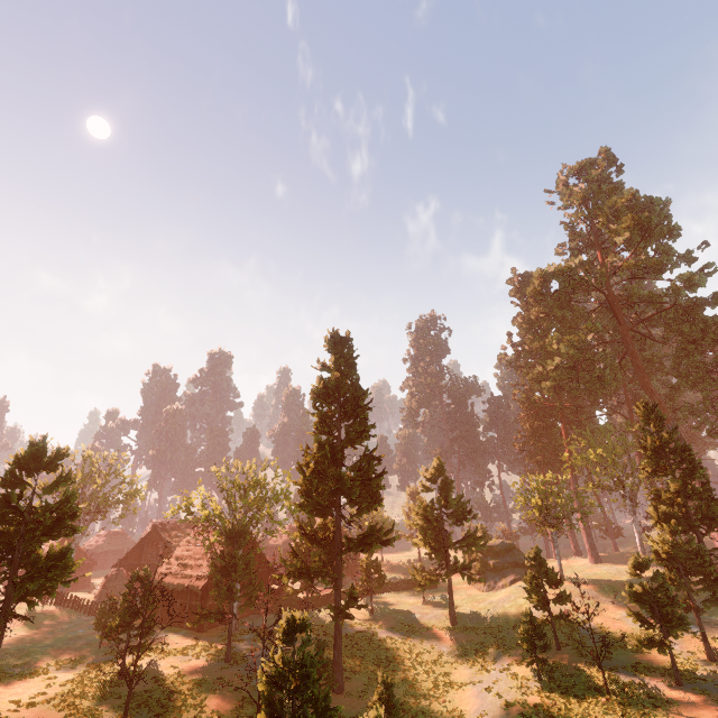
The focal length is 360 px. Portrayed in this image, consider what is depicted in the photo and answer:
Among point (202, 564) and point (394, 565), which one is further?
point (394, 565)

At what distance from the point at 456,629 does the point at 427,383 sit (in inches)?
2038

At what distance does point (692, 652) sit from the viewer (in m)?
23.0

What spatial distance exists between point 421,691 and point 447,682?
194cm

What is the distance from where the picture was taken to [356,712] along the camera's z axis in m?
20.7

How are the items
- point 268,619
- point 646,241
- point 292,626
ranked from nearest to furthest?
point 292,626 → point 268,619 → point 646,241

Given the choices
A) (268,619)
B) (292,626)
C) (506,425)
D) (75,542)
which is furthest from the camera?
(506,425)

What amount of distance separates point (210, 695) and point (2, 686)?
12.7m

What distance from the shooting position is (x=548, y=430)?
57.8m

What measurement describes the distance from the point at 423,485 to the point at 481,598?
14999mm

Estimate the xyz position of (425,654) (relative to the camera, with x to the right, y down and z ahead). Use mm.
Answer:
(5064, 22426, 27234)

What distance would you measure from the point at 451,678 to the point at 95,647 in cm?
2714

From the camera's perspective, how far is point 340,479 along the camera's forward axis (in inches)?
939

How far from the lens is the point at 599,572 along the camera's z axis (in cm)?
4044

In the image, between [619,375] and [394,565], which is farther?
[394,565]

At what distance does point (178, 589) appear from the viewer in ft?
108

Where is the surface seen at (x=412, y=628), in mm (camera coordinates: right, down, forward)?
(4613, 23357, 31078)

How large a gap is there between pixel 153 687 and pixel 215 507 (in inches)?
431

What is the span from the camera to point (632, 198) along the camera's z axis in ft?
142

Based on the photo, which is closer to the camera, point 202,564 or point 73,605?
point 202,564

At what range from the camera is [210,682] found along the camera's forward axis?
72.1 ft

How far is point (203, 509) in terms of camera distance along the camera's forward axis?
2866 centimetres

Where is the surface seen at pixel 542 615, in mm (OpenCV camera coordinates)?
(15152, 21176, 29656)
